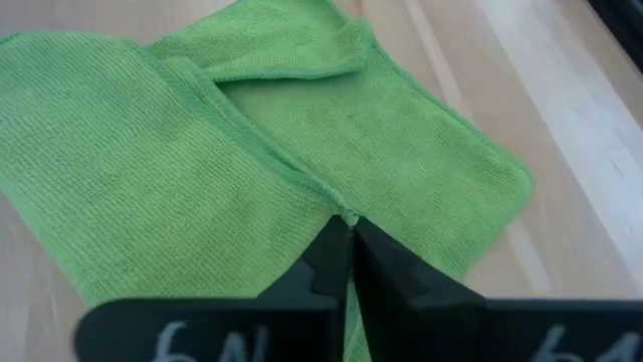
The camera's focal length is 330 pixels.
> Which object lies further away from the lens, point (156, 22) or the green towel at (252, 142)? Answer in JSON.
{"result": "point (156, 22)"}
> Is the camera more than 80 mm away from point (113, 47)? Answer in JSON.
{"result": true}
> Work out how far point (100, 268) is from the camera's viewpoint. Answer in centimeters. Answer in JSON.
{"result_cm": 12.7}
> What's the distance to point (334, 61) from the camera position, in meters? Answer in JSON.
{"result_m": 0.188}
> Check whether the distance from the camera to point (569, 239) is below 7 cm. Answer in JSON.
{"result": false}
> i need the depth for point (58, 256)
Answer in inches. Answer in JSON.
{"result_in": 5.1}
